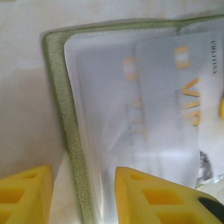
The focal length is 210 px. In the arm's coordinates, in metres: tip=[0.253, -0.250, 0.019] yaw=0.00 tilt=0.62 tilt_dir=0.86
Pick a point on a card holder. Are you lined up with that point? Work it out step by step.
Card holder: at (98, 110)
Spot straight below the gripper: (77, 171)
Error right in the picture ≈ 0.009 m
Error up in the picture ≈ 0.030 m
Picture right, in the arm's axes = (cos(yaw), sin(yaw)) = (cos(0.00), sin(0.00)) = (1.000, 0.000)
Picture up, in the arm's axes = (-sin(yaw), cos(yaw)) = (0.000, 1.000)
Move = error right × picture right + error up × picture up = 0.009 × (1.000, 0.000) + 0.030 × (0.000, 1.000) = (0.009, 0.030) m
Goal = tip + move = (0.253, -0.250) + (0.009, 0.030) = (0.262, -0.220) m
Length of the move = √(0.009² + 0.030²) = 0.031 m
Lined up (within 0.02 m)? 0.031 ≥ 0.02, so no
